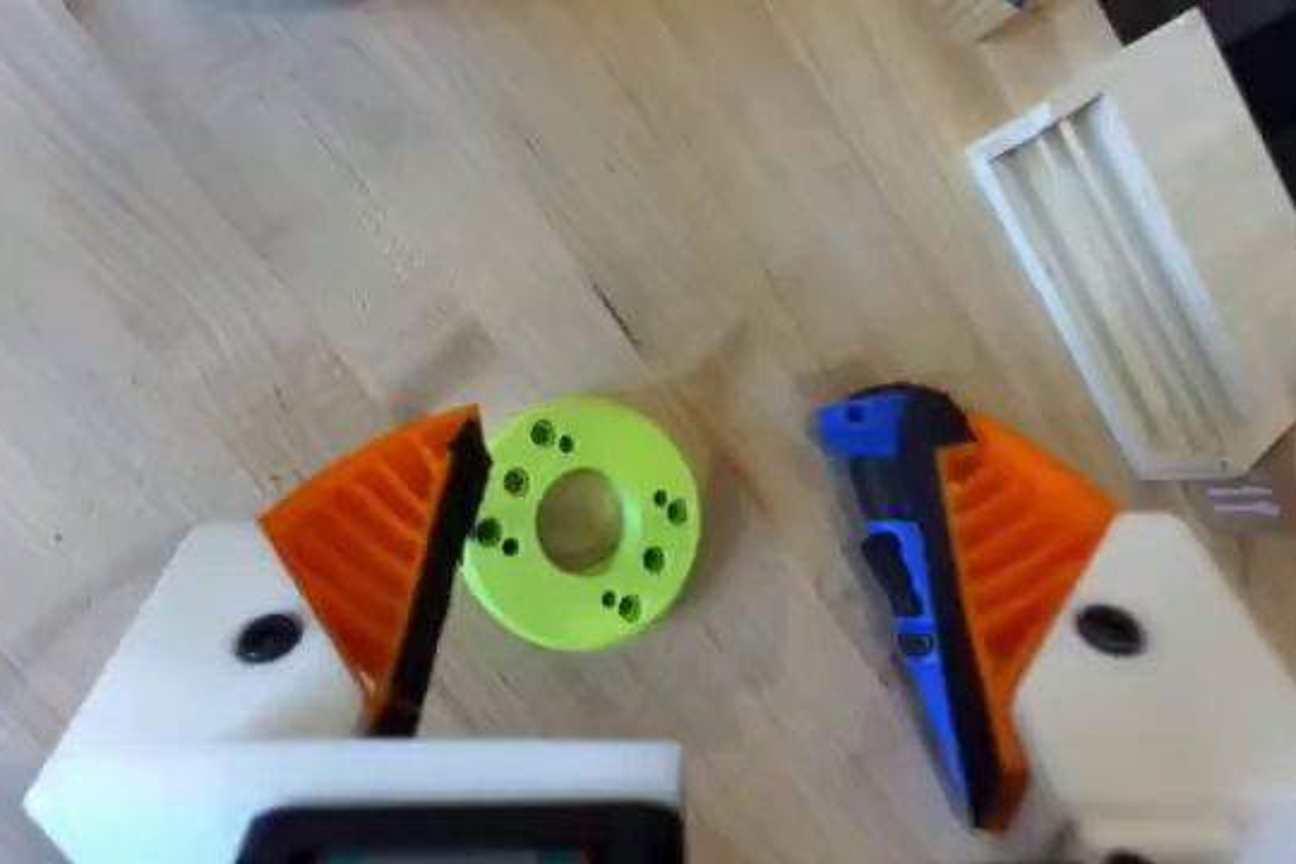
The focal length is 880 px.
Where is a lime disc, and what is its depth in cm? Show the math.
Position in the image: (579, 522)
Edge pixels: (559, 648), (615, 402)
Span in pixels = sqrt((615 - 559)^2 + (648 - 402)^2) = 252 px
Actual span ≈ 8.6 cm
Depth = focal length * actual span / span in pixels = 880 * 8.6 / 252 = 30.0 cm
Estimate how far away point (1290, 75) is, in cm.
119.1
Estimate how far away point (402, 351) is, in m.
0.30
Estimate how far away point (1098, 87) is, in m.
0.38
